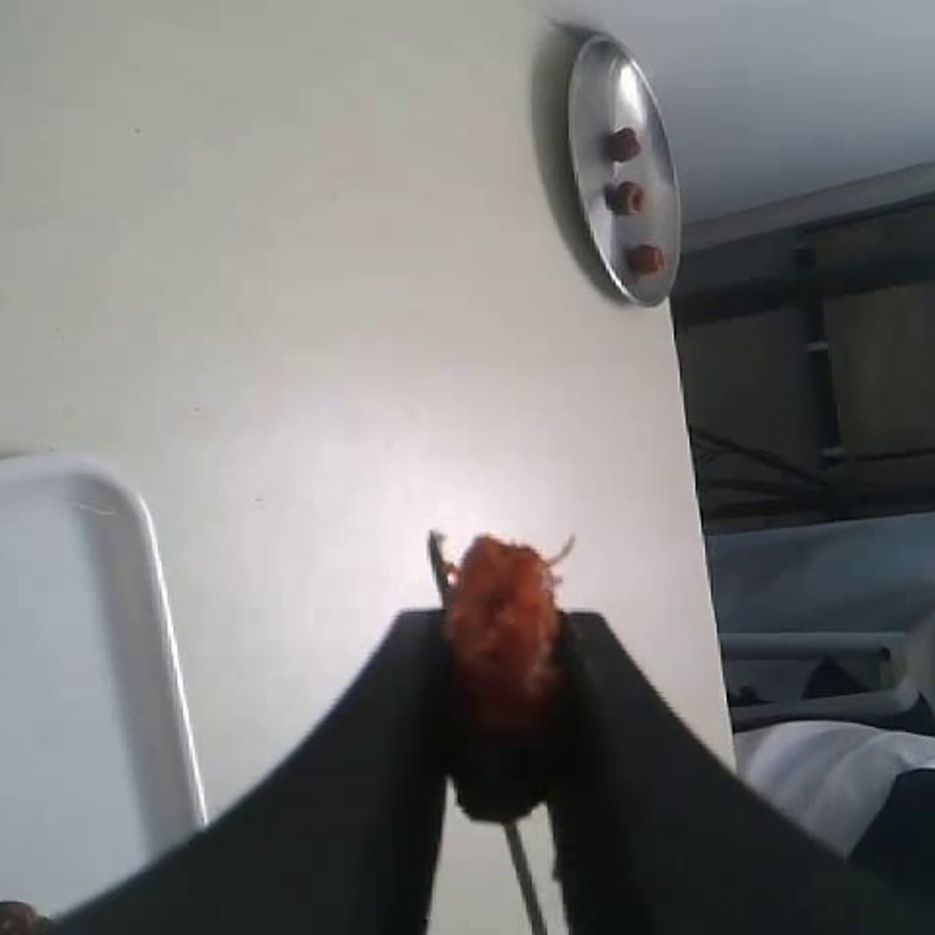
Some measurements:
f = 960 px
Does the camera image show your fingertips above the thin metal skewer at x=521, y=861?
Yes.
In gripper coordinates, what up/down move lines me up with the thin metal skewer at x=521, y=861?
You'd move 33 cm down.
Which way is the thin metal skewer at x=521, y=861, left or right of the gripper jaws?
Right, I think.
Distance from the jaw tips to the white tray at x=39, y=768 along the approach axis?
14 cm ahead.
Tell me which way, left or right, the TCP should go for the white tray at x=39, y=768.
That's left.
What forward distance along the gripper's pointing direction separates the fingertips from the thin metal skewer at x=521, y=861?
Around 30 cm to go.
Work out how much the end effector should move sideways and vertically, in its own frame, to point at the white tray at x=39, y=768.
Move 14 cm left and 13 cm down.
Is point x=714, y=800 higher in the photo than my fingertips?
No.
